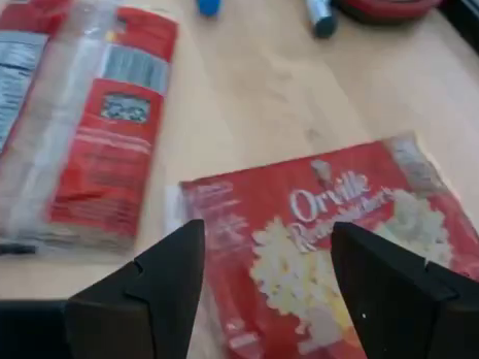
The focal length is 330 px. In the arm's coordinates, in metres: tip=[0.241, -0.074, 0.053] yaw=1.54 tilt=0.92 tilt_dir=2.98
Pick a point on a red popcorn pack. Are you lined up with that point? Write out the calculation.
Red popcorn pack: at (28, 167)
Where the gripper would land if it went straight down: (240, 268)
Error right in the picture ≈ -0.098 m
Error up in the picture ≈ 0.039 m
Picture right, in the arm's axes = (cos(yaw), sin(yaw)) = (cos(1.54), sin(1.54)) = (0.031, 1.000)
Picture up, in the arm's axes = (-sin(yaw), cos(yaw)) = (-1.000, 0.031)
Move = error right · picture right + error up · picture up = -0.098 · (0.031, 1.000) + 0.039 · (-1.000, 0.031) = (-0.042, -0.097) m
Goal = tip + move = (0.241, -0.074) + (-0.042, -0.097) = (0.199, -0.171) m
Distance to move = √((-0.042)² + (-0.097)²) = 0.106 m
Lined up (within 0.02 m)? 0.106 ≥ 0.02, so no
